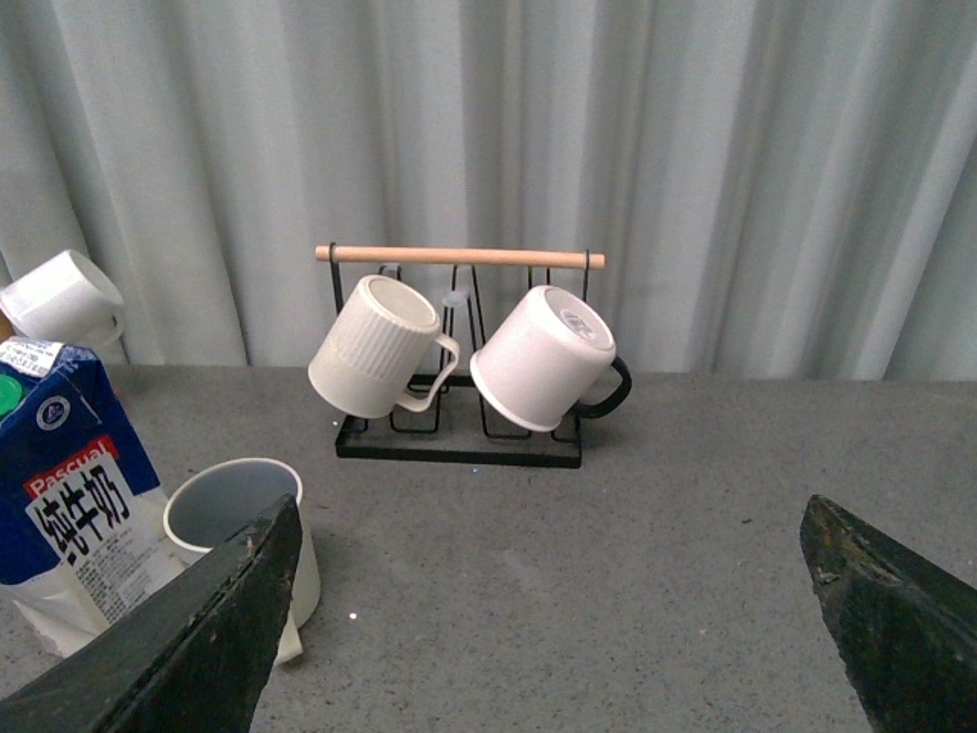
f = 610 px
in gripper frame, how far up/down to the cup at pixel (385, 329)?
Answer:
Down 0.137 metres
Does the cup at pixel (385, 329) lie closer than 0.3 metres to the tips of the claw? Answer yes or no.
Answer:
No
